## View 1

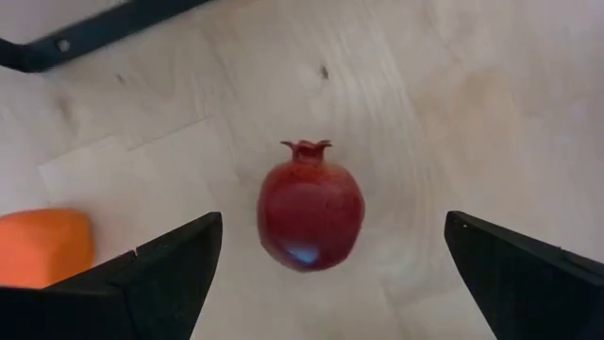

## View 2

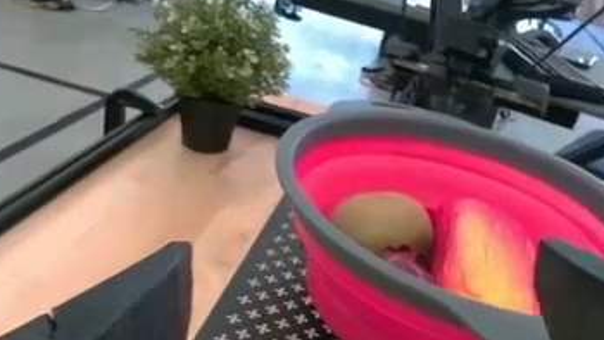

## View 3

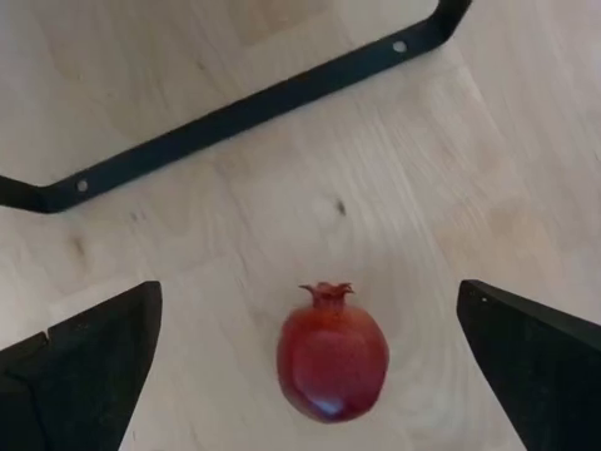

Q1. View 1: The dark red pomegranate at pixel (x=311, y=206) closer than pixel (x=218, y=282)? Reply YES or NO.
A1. YES

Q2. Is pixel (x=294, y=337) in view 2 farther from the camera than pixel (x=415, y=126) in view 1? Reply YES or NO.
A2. YES

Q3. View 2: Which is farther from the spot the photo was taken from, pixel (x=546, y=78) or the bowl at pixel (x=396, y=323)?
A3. pixel (x=546, y=78)

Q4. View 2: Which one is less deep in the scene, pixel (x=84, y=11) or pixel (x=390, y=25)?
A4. pixel (x=390, y=25)

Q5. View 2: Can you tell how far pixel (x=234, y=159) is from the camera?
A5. 76.2 cm

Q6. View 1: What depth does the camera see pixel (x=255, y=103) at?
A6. 15.1 cm

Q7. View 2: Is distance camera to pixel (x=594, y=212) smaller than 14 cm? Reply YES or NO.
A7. NO

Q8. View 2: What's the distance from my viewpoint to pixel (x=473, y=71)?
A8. 59.2 cm

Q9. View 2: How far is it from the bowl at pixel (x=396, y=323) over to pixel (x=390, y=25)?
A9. 107.0 cm

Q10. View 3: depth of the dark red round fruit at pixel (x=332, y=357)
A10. 15.0 cm

